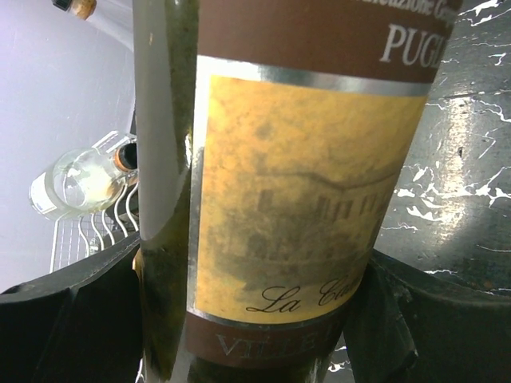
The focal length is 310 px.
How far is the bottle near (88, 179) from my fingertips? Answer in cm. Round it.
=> Around 36 centimetres.
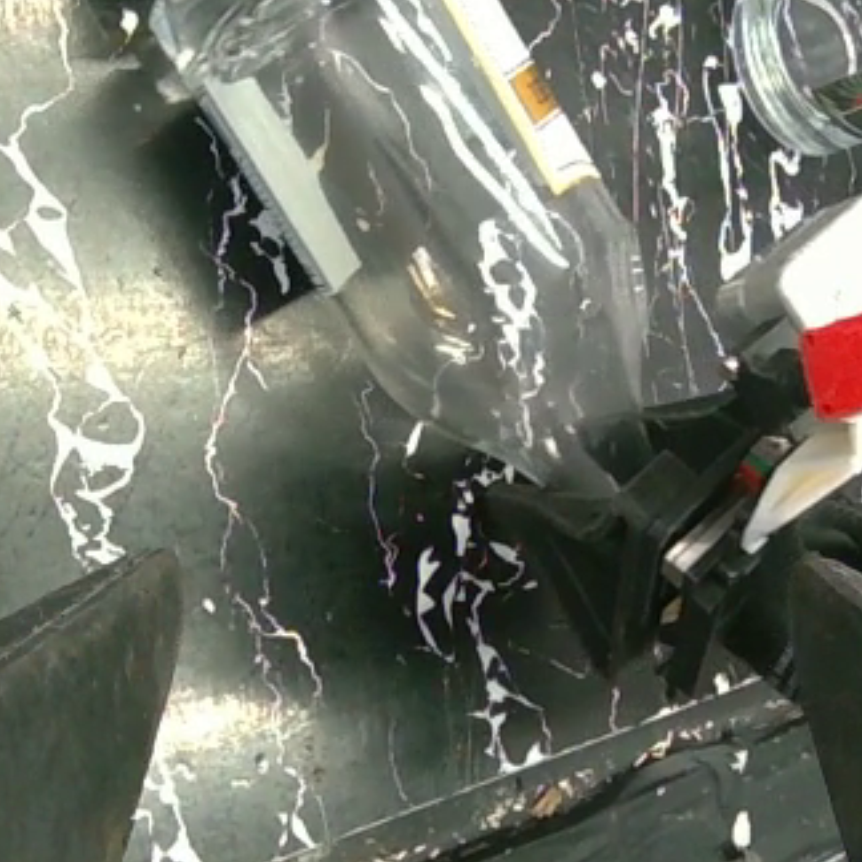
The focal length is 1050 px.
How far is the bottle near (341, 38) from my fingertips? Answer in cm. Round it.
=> Around 17 centimetres.
